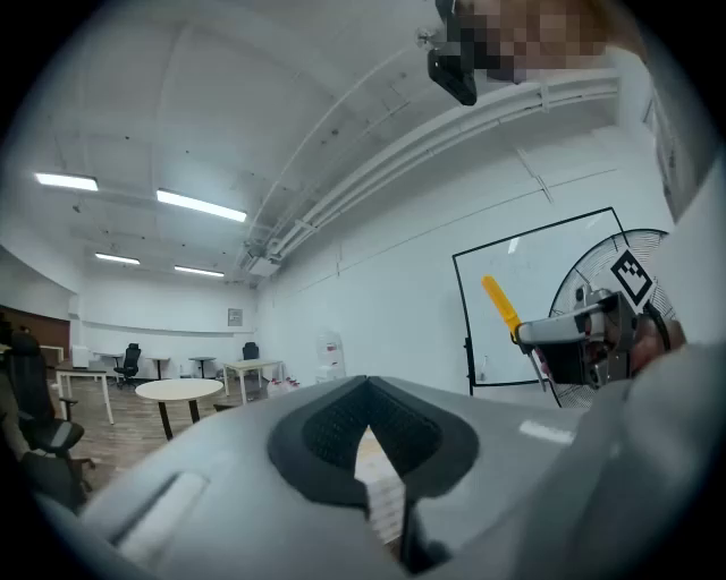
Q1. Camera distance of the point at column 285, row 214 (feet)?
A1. 8.1 ft

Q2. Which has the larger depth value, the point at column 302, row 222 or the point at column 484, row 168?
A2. The point at column 302, row 222

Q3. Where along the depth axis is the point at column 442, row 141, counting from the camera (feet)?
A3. 3.7 ft

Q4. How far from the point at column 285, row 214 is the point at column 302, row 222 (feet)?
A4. 2.4 ft

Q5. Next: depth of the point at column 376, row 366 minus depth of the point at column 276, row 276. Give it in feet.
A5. -7.2 ft

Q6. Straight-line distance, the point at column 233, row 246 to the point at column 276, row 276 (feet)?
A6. 4.2 ft

